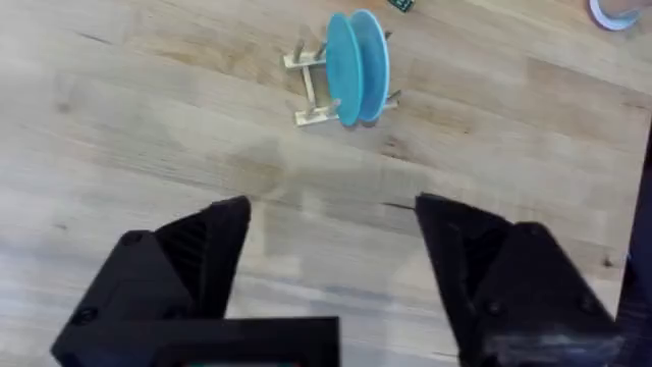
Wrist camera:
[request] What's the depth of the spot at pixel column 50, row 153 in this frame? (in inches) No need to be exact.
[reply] 16 in
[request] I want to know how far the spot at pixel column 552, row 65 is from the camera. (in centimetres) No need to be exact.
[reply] 52 cm
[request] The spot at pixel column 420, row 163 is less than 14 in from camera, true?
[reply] No
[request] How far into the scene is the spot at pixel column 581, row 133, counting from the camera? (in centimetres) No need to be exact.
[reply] 52 cm
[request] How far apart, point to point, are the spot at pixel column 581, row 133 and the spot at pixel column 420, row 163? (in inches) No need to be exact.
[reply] 10 in
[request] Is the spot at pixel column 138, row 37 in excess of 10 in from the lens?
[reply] Yes
